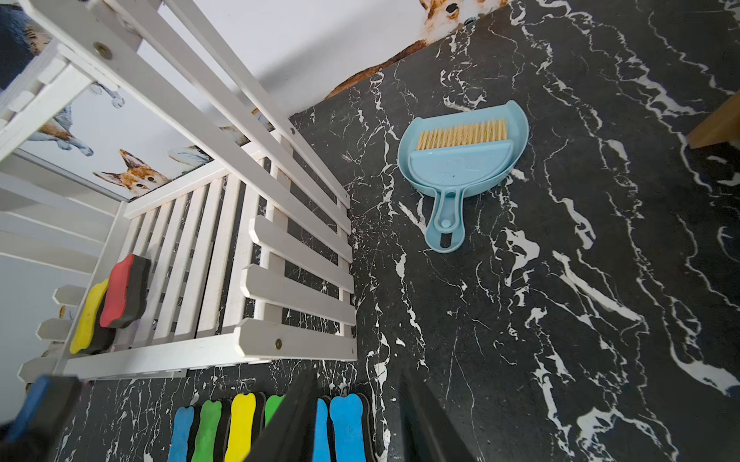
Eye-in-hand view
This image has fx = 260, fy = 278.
[INFO] viewer distance to the yellow foam eraser at (86, 326) (inches): 11
[INFO] the separate red eraser at (124, 307) observed depth (inches): 10
